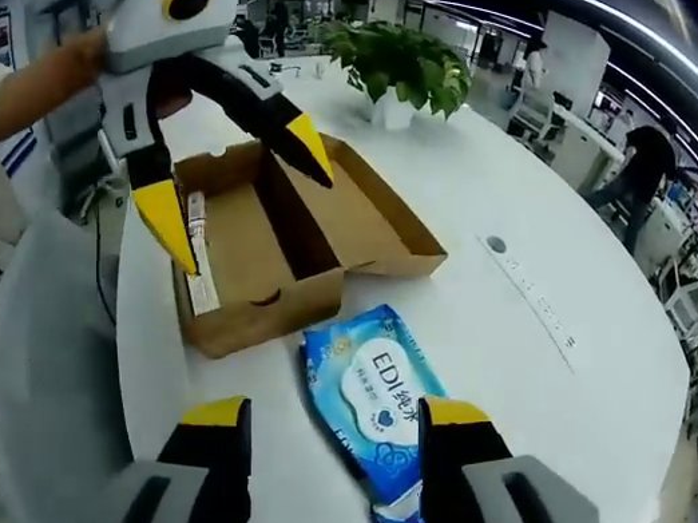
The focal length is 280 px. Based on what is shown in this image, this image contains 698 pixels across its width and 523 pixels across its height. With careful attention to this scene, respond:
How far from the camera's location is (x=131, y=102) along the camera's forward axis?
97 millimetres

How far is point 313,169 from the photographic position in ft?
0.523

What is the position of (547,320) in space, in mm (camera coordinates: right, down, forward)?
(313, 86, 355)

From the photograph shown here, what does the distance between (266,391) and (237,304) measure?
104 mm

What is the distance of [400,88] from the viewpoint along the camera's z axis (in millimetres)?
532

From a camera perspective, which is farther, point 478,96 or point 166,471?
point 478,96

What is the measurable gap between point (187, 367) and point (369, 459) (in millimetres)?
215

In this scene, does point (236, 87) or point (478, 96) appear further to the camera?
point (478, 96)

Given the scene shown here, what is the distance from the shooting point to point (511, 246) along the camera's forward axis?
448mm

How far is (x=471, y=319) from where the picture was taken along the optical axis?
343mm

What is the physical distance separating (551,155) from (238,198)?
332.6 centimetres

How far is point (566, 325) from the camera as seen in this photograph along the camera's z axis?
1.155 feet

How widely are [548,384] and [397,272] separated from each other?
270mm

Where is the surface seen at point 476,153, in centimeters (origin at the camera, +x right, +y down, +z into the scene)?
(35.4, -30.2, 68.3)

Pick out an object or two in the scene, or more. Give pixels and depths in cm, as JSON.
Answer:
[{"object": "blue wipes pack", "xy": [383, 392], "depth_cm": 23.6}, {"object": "shoe box", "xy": [260, 248], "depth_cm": 37.7}, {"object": "green plant", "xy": [400, 56], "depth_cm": 50.2}, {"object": "white table", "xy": [548, 401], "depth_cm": 27.1}]

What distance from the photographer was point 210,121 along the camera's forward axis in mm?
666

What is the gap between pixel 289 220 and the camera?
1.231 feet

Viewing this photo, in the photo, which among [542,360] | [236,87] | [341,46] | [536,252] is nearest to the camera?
[236,87]
